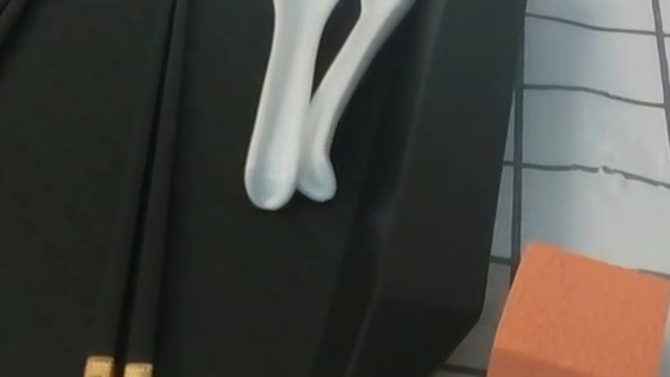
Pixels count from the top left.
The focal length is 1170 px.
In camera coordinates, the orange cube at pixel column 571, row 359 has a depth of 260 mm.
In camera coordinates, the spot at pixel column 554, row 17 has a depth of 437 mm.
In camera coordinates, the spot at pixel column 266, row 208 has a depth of 341 mm.
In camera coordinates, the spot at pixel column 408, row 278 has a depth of 288 mm.
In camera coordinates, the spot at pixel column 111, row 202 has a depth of 343 mm.
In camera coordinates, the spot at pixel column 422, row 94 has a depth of 339 mm.
